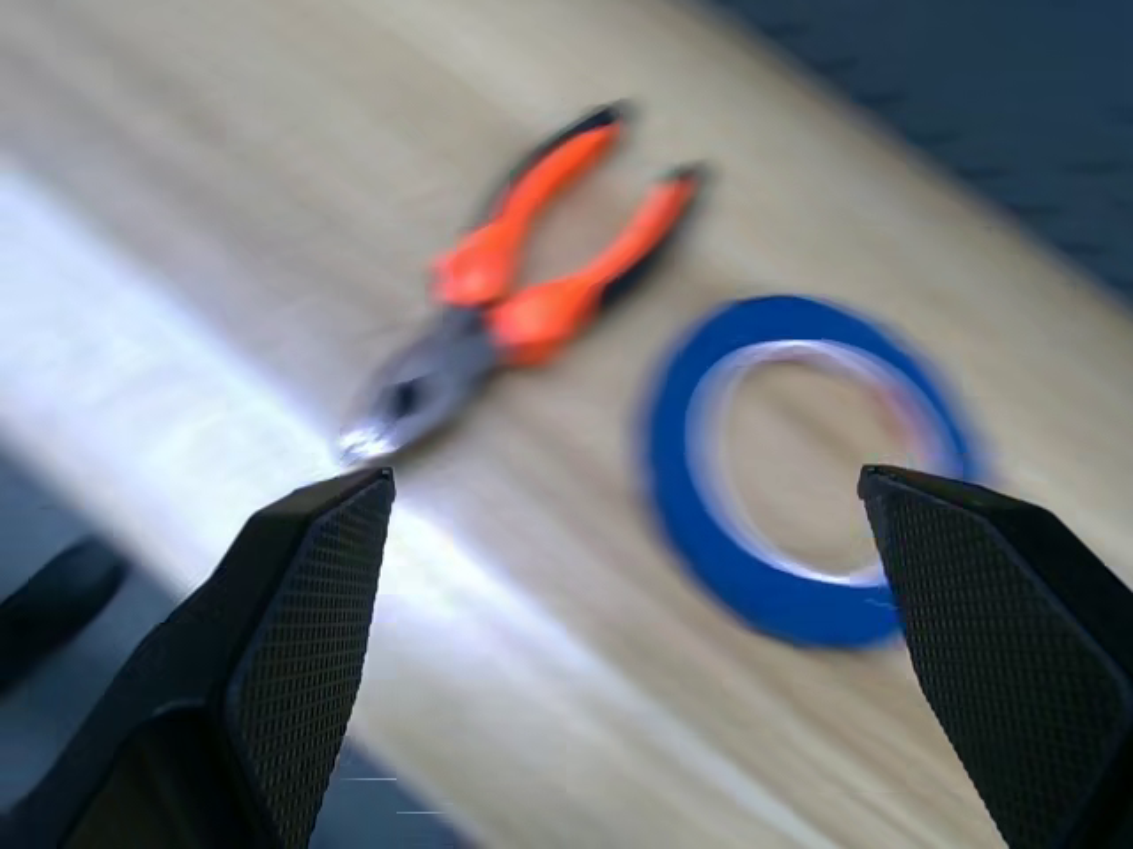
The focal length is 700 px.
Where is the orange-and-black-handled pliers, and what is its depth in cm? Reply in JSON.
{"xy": [489, 326], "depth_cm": 20.5}
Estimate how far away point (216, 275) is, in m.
0.20
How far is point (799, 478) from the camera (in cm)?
22.1
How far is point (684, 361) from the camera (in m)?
0.23
